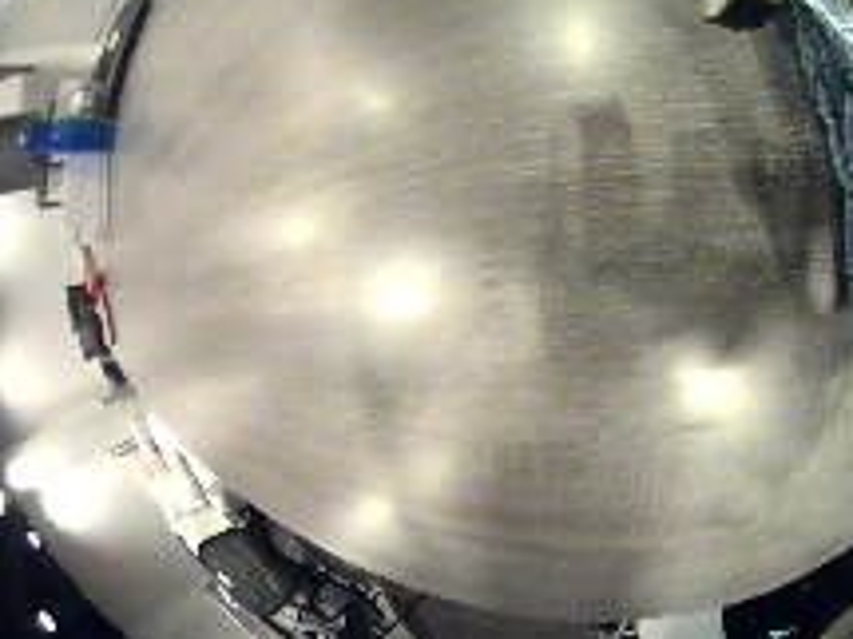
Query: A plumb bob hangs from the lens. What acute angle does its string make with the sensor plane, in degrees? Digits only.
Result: 60
